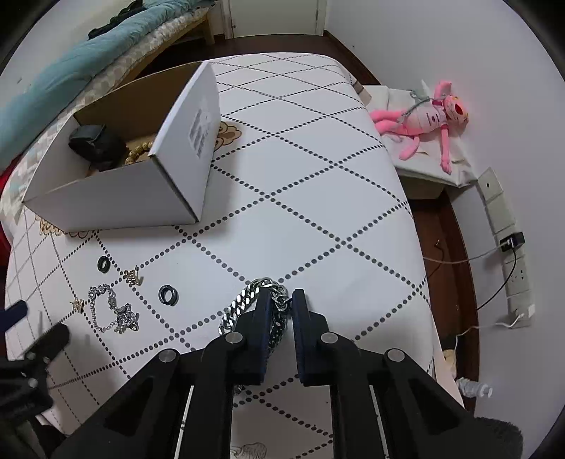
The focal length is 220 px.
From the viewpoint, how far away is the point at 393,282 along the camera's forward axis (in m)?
0.13

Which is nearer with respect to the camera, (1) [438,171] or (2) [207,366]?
(2) [207,366]

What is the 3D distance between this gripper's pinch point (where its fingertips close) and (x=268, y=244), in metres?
0.04

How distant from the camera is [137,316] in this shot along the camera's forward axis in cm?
12.3

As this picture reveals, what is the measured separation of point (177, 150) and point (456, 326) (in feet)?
2.69

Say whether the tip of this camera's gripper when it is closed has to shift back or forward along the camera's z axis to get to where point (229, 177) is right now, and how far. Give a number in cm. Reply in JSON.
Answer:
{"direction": "forward", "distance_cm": 3.4}

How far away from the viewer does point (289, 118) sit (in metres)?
0.19

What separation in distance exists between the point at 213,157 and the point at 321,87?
164 millimetres

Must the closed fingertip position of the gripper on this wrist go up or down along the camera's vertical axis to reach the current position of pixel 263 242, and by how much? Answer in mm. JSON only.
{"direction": "up", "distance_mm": 35}

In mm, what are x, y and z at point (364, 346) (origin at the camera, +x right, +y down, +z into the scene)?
(52, 66, 116)

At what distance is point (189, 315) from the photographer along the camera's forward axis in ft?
0.41

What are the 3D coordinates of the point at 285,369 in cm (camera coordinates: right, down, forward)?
(0.3, 7.7, 11.3)

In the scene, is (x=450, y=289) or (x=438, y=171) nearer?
(x=438, y=171)

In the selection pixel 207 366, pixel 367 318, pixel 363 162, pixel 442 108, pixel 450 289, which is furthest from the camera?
pixel 450 289

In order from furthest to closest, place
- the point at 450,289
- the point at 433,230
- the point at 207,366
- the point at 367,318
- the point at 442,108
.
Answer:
the point at 433,230 → the point at 450,289 → the point at 442,108 → the point at 367,318 → the point at 207,366

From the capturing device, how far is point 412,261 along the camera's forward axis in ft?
0.44

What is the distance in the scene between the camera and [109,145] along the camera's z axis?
0.495 feet

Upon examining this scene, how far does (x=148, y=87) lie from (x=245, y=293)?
200 mm

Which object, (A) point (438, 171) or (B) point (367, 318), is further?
(A) point (438, 171)

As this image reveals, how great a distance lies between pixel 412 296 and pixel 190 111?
189 mm

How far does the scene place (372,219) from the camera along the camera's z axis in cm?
14.7

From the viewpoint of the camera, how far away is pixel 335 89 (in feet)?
0.70

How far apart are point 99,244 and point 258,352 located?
170 millimetres

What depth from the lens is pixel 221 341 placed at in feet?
0.25

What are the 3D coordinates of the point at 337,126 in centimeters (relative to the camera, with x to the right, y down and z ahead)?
(5.5, -11.0, 18.5)

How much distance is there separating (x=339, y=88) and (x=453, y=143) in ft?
1.75

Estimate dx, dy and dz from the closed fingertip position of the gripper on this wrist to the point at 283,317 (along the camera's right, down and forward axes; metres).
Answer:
(0.000, 0.009, -0.007)
